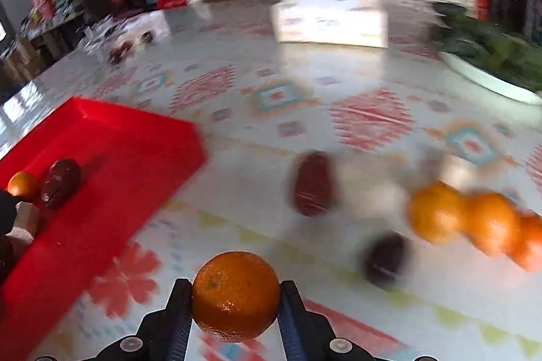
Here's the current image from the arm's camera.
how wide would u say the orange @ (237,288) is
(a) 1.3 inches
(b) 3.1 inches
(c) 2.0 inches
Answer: a
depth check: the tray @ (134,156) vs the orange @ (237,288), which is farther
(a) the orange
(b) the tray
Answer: b
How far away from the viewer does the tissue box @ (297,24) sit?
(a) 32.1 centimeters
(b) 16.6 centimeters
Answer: a
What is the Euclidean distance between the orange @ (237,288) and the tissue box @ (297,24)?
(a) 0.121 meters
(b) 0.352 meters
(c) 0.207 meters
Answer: b
